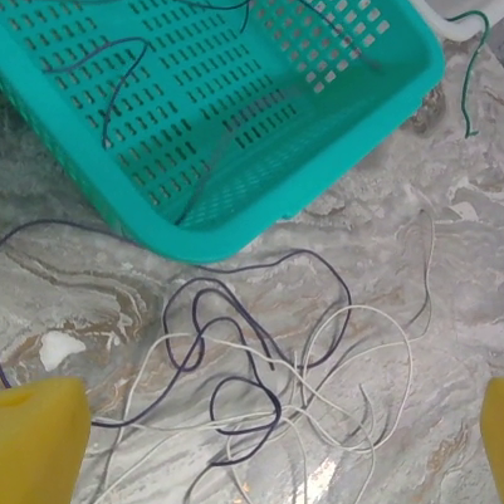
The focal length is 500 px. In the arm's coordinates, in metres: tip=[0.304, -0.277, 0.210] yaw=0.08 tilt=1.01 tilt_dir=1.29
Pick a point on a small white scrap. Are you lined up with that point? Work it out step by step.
Small white scrap: at (58, 346)
Where the gripper would land if it went straight down: (98, 442)
Error right in the picture ≈ -0.028 m
Error up in the picture ≈ 0.044 m
Picture right, in the arm's axes = (cos(yaw), sin(yaw)) = (cos(0.08), sin(0.08)) = (0.997, 0.080)
Picture up, in the arm's axes = (-sin(yaw), cos(yaw)) = (-0.080, 0.997)
Move = error right × picture right + error up × picture up = -0.028 × (0.997, 0.080) + 0.044 × (-0.080, 0.997) = (-0.031, 0.042) m
Goal = tip + move = (0.304, -0.277) + (-0.031, 0.042) = (0.273, -0.235) m
Length of the move = √((-0.031)² + 0.042²) = 0.052 m
Lined up (within 0.02 m)? 0.052 ≥ 0.02, so no
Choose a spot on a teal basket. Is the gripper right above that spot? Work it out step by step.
Teal basket: at (236, 122)
Where the gripper would land if it went straight down: (98, 442)
Error right in the picture ≈ 0.062 m
Error up in the picture ≈ 0.214 m
Picture right, in the arm's axes = (cos(yaw), sin(yaw)) = (cos(0.08), sin(0.08)) = (0.997, 0.080)
Picture up, in the arm's axes = (-sin(yaw), cos(yaw)) = (-0.080, 0.997)
Move = error right × picture right + error up × picture up = 0.062 × (0.997, 0.080) + 0.214 × (-0.080, 0.997) = (0.045, 0.218) m
Goal = tip + move = (0.304, -0.277) + (0.045, 0.218) = (0.349, -0.059) m
Length of the move = √(0.045² + 0.218²) = 0.223 m
Lined up (within 0.02 m)? 0.223 ≥ 0.02, so no
